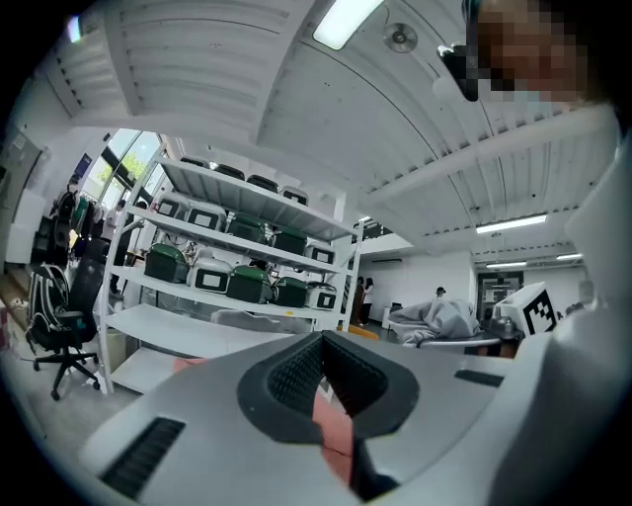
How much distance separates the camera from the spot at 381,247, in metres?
Roughly 4.13m.
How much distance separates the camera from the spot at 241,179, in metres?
Roughly 1.14m.
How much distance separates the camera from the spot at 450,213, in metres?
Roughly 2.12m.
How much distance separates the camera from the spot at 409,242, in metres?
Roughly 3.14m.
